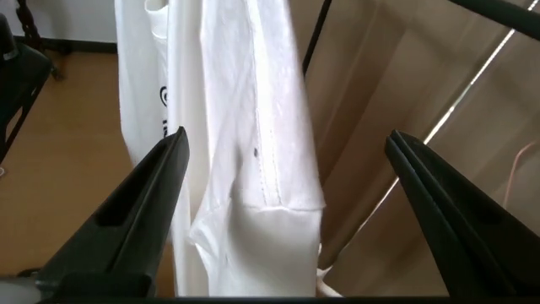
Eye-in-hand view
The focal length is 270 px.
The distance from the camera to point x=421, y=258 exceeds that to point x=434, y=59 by 5.8 in.
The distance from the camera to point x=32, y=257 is 39.6 in.
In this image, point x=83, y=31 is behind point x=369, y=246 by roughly 37.1 in.
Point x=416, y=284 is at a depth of 32.9 in.
